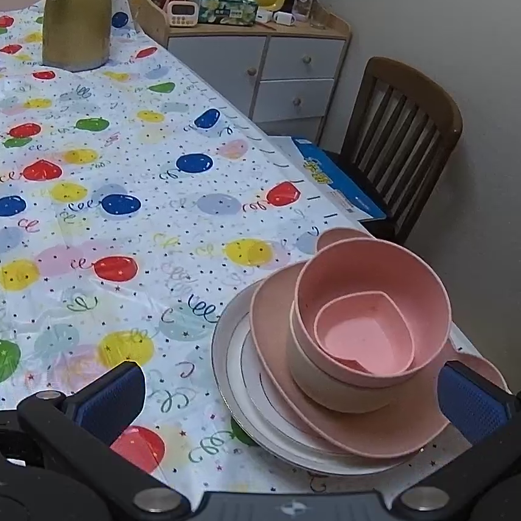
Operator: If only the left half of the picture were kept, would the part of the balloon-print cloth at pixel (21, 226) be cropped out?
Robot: no
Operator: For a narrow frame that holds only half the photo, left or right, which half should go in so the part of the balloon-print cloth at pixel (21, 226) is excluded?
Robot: right
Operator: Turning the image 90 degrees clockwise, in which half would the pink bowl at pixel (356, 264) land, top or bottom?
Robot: bottom
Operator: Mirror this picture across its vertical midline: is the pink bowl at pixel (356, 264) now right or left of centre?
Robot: left
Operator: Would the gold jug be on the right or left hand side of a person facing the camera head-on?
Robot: right
